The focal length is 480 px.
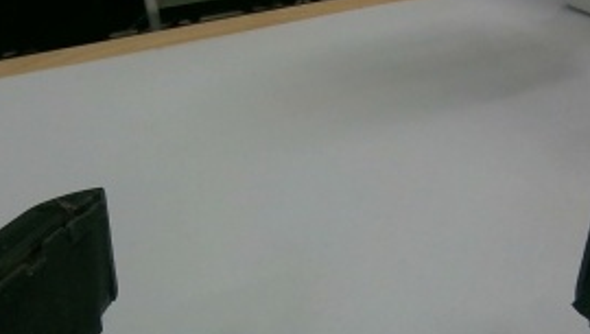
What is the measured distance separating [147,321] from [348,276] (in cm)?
8.4

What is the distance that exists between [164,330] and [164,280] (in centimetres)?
2.6

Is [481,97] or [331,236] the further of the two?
[481,97]

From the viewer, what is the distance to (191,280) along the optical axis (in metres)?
0.203

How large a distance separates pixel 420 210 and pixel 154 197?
137 mm

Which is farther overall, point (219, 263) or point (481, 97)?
point (481, 97)

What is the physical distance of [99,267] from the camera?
8.3 centimetres

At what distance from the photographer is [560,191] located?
243 millimetres

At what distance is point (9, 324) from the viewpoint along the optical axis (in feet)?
0.200

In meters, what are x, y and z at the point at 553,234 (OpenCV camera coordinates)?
(0.121, 0.032, 0.217)

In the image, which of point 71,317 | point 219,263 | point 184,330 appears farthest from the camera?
point 219,263

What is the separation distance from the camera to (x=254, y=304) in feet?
0.626

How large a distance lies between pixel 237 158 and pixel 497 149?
0.151 m

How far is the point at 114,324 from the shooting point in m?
0.185

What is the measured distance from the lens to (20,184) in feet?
0.861

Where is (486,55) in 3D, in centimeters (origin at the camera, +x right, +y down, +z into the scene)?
(15.2, -8.8, 37.9)

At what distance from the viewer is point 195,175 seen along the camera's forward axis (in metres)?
0.264

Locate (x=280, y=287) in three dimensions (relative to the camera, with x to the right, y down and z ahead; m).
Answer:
(-0.006, 0.051, 0.198)

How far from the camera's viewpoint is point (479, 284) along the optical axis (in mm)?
195

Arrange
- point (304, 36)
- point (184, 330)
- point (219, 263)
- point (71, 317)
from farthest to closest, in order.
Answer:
point (304, 36) → point (219, 263) → point (184, 330) → point (71, 317)

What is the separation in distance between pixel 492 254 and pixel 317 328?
8.8 centimetres

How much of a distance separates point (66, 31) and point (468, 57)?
161.3 cm

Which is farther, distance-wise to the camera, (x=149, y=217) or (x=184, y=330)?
(x=149, y=217)
